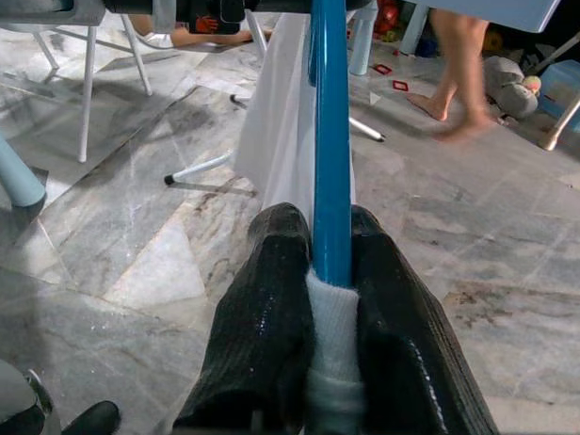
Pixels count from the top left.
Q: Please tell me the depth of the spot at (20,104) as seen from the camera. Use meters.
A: 1.313
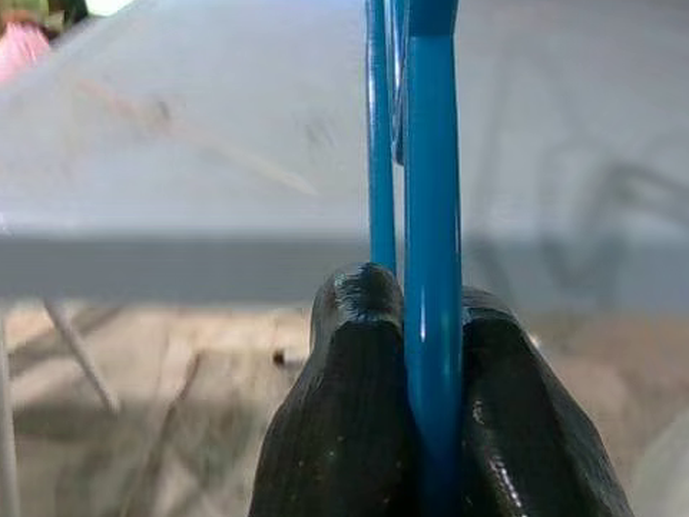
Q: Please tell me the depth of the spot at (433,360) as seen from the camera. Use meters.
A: 0.062
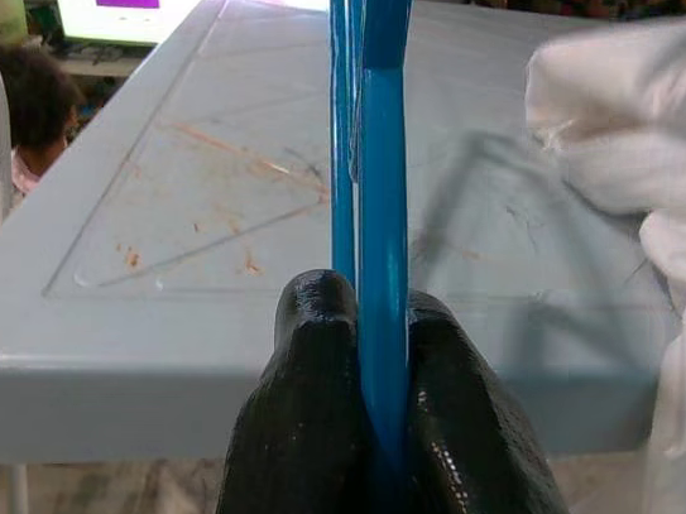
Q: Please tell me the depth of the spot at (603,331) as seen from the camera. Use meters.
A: 0.173
